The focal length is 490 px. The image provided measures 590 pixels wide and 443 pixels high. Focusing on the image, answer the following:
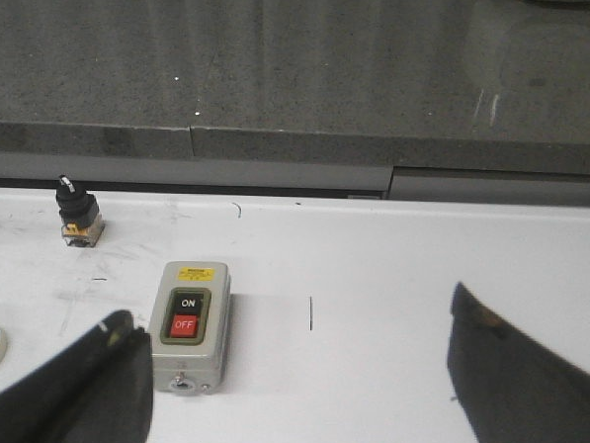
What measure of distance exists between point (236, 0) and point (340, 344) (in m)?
0.599

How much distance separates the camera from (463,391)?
10.8 cm

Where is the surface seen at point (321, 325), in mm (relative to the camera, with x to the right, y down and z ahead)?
(24, 94, 443)

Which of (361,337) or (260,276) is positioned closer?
(361,337)

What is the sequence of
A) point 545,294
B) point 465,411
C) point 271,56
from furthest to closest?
point 271,56 → point 545,294 → point 465,411

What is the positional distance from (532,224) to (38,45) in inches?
25.50

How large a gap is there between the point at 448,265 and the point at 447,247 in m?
0.025

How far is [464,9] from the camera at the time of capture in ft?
2.587

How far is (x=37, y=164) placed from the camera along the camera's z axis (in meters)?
0.552

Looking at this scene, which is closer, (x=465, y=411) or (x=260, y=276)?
(x=465, y=411)

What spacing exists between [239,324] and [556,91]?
465mm

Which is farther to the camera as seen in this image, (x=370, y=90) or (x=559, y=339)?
(x=370, y=90)

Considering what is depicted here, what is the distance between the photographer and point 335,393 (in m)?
0.397

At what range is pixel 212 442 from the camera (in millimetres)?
365

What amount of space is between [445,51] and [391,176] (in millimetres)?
230

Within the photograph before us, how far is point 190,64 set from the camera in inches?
23.90

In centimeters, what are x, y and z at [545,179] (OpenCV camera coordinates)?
(27.9, -4.7, 55.2)

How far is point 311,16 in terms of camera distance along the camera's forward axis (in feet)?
2.438

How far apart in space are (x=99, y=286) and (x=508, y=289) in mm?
395

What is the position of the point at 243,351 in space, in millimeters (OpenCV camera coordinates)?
(-44, 111, 421)

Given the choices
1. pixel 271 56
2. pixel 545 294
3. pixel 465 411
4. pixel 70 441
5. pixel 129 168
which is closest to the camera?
pixel 70 441

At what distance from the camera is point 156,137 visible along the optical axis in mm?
508

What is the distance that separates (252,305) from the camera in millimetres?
456
